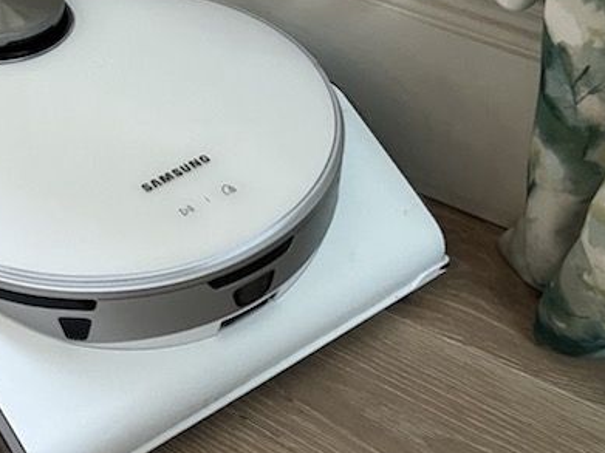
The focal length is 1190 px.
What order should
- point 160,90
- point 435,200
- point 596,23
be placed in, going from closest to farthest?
point 596,23, point 160,90, point 435,200

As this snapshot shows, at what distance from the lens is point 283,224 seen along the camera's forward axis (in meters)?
0.81

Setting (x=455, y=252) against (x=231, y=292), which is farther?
(x=455, y=252)

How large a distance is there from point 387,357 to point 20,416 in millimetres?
305

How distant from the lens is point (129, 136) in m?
0.85

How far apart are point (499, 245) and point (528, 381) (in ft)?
0.48

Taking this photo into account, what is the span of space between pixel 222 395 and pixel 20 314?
16 cm

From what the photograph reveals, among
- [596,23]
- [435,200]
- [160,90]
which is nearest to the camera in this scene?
[596,23]

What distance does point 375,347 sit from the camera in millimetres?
954

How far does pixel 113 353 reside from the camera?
82 cm

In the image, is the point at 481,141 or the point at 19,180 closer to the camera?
the point at 19,180

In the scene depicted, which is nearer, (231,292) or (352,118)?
(231,292)

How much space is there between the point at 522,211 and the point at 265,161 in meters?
0.29

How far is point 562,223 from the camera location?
0.91 meters

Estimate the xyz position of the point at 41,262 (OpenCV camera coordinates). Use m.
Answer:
(-0.17, 0.02, 0.77)

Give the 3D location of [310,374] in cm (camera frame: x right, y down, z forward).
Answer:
(1, 12, 93)

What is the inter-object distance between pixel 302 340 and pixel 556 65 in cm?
27

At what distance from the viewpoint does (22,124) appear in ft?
2.79

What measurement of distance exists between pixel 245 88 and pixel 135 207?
0.48 feet

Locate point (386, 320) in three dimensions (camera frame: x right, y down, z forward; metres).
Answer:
(0.07, 0.08, 0.98)

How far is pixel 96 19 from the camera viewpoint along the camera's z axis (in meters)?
0.95

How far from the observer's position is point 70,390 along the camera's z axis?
802mm

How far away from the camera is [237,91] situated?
891mm
